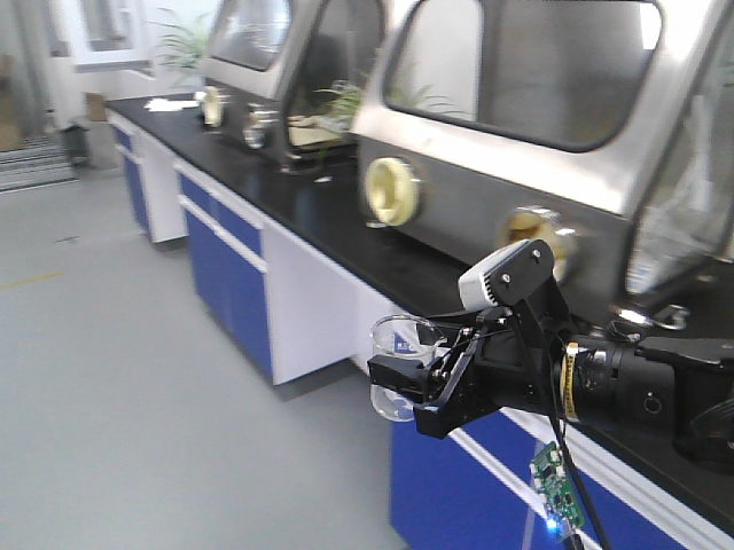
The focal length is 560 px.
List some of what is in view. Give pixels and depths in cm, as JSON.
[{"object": "clear glass beaker", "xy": [426, 336], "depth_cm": 48.3}, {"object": "blue white lab bench", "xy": [297, 258], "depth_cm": 181.8}]
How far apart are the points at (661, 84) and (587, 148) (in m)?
0.133
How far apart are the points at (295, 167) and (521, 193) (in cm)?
107.9
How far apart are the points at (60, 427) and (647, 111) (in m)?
1.922
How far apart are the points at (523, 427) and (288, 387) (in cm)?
127.2
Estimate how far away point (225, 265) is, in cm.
199.3
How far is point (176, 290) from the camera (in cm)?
279.8
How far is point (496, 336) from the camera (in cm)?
38.8
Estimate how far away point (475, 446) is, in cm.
105.5
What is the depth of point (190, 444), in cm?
177.1
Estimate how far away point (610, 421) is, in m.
0.343
